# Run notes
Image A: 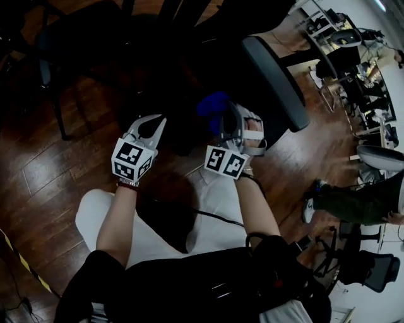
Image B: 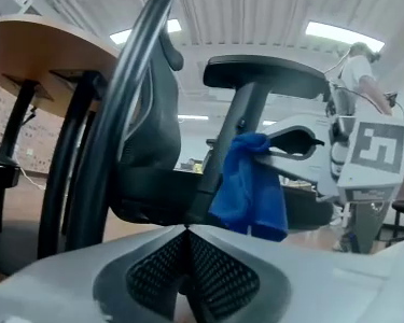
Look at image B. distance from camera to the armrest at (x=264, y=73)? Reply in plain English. 27.3 centimetres or so.
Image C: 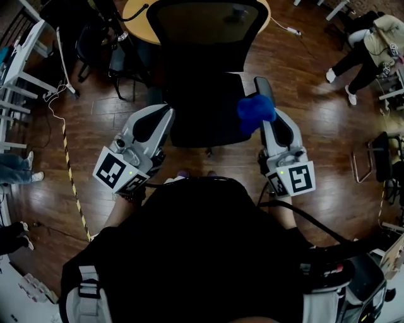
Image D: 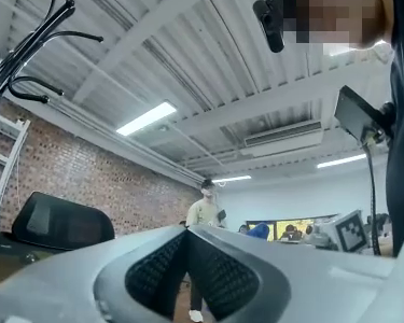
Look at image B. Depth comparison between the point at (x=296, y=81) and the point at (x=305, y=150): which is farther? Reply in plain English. The point at (x=296, y=81), it's more distant.
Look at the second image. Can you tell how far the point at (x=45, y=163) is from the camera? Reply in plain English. 193.2 centimetres from the camera.
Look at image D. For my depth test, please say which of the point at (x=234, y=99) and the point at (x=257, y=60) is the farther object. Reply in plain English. The point at (x=234, y=99) is further away.
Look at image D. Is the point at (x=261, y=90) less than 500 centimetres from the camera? Yes
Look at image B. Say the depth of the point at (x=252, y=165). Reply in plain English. About 21.9 centimetres from the camera.
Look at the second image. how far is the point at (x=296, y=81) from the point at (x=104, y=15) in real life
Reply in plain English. Close to 311.3 centimetres.
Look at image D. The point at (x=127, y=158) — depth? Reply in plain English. Around 311.8 centimetres.
